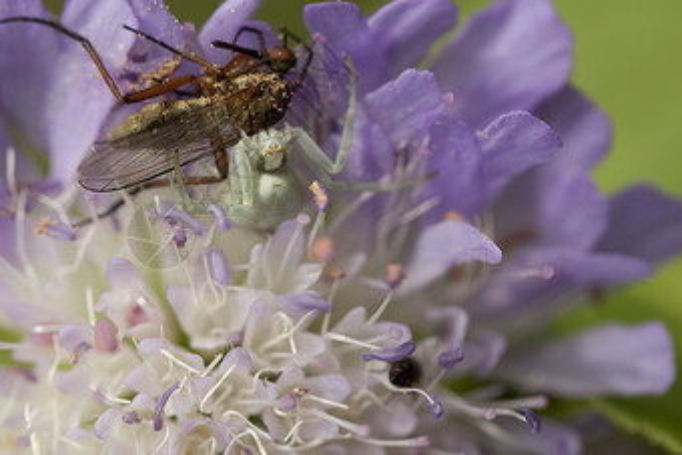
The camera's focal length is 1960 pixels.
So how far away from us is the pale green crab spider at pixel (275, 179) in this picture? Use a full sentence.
From where the picture was taken, the pale green crab spider at pixel (275, 179) is about 3.1 inches away.
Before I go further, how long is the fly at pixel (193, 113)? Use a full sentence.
At its longest, the fly at pixel (193, 113) measures roughly 0.4 inches.
